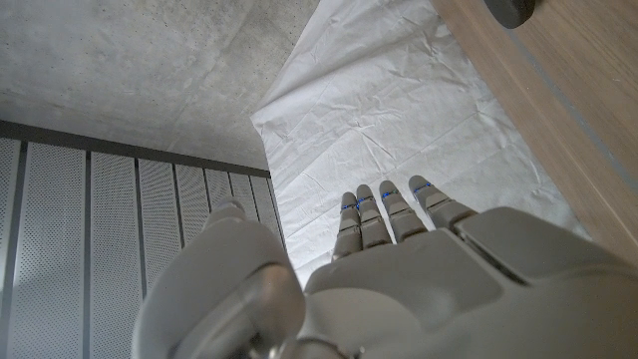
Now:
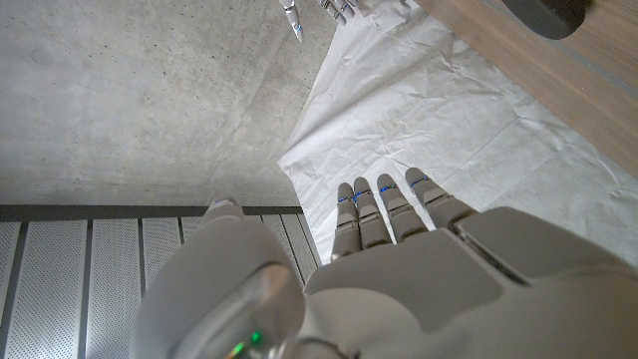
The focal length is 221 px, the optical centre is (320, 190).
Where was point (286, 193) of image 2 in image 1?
[257, 155]
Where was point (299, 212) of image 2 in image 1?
[268, 176]
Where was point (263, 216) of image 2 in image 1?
[231, 174]
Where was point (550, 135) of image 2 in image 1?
[499, 132]
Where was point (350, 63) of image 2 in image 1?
[338, 25]
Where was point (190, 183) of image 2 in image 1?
[152, 123]
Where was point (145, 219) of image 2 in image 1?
[94, 153]
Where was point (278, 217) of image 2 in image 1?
[247, 178]
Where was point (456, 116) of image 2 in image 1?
[425, 100]
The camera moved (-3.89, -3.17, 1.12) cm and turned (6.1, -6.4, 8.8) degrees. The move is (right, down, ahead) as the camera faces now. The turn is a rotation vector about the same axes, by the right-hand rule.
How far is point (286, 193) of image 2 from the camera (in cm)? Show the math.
Same point in image 1: (257, 155)
Lens distortion: small
Corrected for the turn = (257, 155) rotated by (-6.1, 6.4, -8.8) degrees = (281, 187)
Parallax in y = 187 - 193 = -6 px, too small to triangulate
Depth ≈ 191.6 cm
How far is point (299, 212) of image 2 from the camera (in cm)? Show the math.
Same point in image 1: (268, 176)
Lens distortion: small
Corrected for the turn = (268, 176) rotated by (-6.1, 6.4, -8.8) degrees = (294, 206)
Parallax in y = 206 - 212 = -6 px, too small to triangulate
Depth ≈ 217.2 cm
